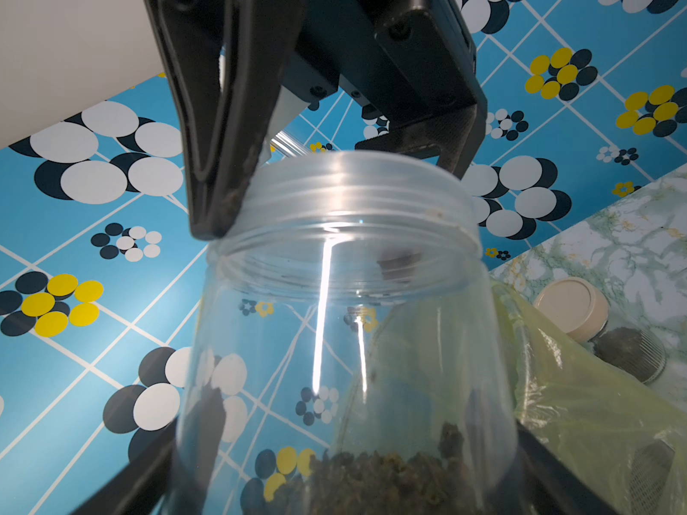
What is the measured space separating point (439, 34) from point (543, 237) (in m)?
0.759

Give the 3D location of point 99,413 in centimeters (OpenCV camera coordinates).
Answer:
(-31.9, 19.1, 38.2)

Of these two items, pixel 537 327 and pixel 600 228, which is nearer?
pixel 537 327

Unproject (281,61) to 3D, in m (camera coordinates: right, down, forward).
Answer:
(-0.013, -0.039, 0.058)

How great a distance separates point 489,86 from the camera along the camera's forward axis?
1.733 ft

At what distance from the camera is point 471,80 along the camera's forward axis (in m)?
0.105

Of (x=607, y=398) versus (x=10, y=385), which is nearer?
(x=607, y=398)

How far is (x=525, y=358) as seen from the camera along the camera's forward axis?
19.9cm

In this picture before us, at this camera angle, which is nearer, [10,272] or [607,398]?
[607,398]

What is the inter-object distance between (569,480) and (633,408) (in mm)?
173

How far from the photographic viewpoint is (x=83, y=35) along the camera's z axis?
49.7 cm

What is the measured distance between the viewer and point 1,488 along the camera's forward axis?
32.1 cm

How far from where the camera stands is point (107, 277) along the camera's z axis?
45.0 centimetres

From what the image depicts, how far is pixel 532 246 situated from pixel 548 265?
14.4 centimetres

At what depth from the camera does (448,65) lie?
96mm

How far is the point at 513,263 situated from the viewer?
0.687 m

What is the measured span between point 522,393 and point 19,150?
748mm
